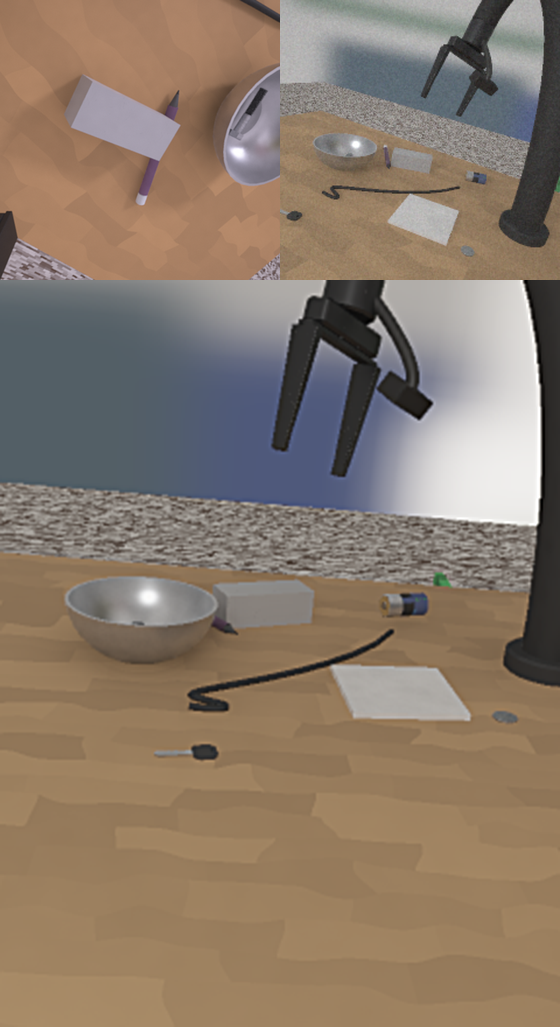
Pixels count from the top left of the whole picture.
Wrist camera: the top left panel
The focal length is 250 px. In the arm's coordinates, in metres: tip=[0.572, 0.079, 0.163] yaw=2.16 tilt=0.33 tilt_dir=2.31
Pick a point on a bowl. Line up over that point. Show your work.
Bowl: at (267, 127)
Going straight down, the gripper lands at: (79, 119)
Error right in the picture ~ 0.253 m
Error up in the picture ~ -0.044 m
Picture right, in the arm's axes = (cos(yaw), sin(yaw)) = (cos(2.16), sin(2.16)) = (-0.556, 0.831)
Picture up, in the arm's axes = (-sin(yaw), cos(yaw)) = (-0.831, -0.556)
Move = error right * picture right + error up * picture up = 0.253 * (-0.556, 0.831) + (-0.044) * (-0.831, -0.556) = (-0.104, 0.235) m
New position = tip + move = (0.572, 0.079) + (-0.104, 0.235) = (0.468, 0.314) m
Distance to move = sqrt((-0.104)**2 + 0.235**2) = 0.257 m
Lined up before moving (within 0.02 m)? 0.257 >= 0.02, so no
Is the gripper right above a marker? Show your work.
Marker: at (152, 162)
Going straight down, the gripper lands at: (79, 119)
Error right in the picture ~ 0.089 m
Error up in the picture ~ -0.070 m
Picture right, in the arm's axes = (cos(yaw), sin(yaw)) = (cos(2.16), sin(2.16)) = (-0.556, 0.831)
Picture up, in the arm's axes = (-sin(yaw), cos(yaw)) = (-0.831, -0.556)
Move = error right * picture right + error up * picture up = 0.089 * (-0.556, 0.831) + (-0.070) * (-0.831, -0.556) = (0.009, 0.113) m
New position = tip + move = (0.572, 0.079) + (0.009, 0.113) = (0.581, 0.192) m
Distance to move = sqrt(0.009**2 + 0.113**2) = 0.113 m
Lined up (within 0.02 m)? 0.113 >= 0.02, so no
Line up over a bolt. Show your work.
Bolt: at (247, 114)
Going straight down, the gripper lands at: (79, 119)
Error right in the picture ~ 0.206 m
Error up in the picture ~ -0.021 m
Picture right, in the arm's axes = (cos(yaw), sin(yaw)) = (cos(2.16), sin(2.16)) = (-0.556, 0.831)
Picture up, in the arm's axes = (-sin(yaw), cos(yaw)) = (-0.831, -0.556)
Move = error right * picture right + error up * picture up = 0.206 * (-0.556, 0.831) + (-0.021) * (-0.831, -0.556) = (-0.097, 0.183) m
New position = tip + move = (0.572, 0.079) + (-0.097, 0.183) = (0.475, 0.262) m
Distance to move = sqrt((-0.097)**2 + 0.183**2) = 0.207 m
Lined up before moving (within 0.02 m)? 0.207 >= 0.02, so no
